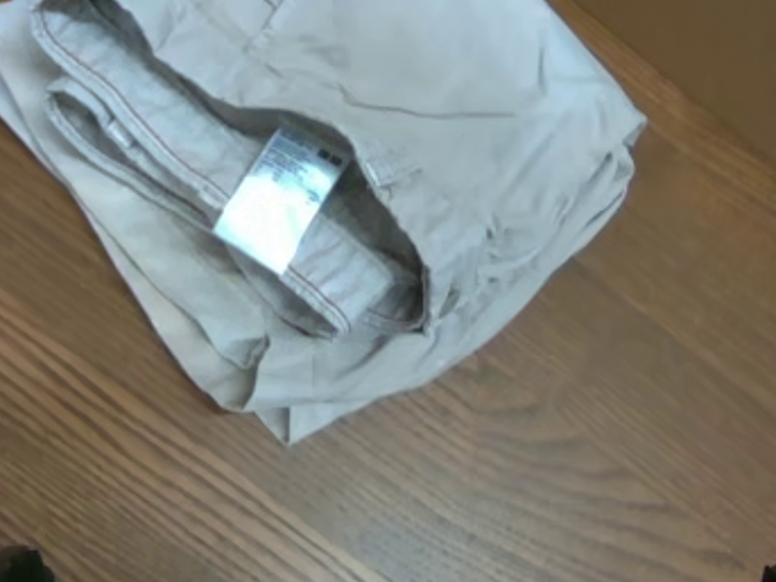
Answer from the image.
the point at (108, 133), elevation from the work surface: 2 in
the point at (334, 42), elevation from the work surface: 2 in
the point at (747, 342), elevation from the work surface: 0 in
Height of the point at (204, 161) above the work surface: 2 in
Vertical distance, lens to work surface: 14 in
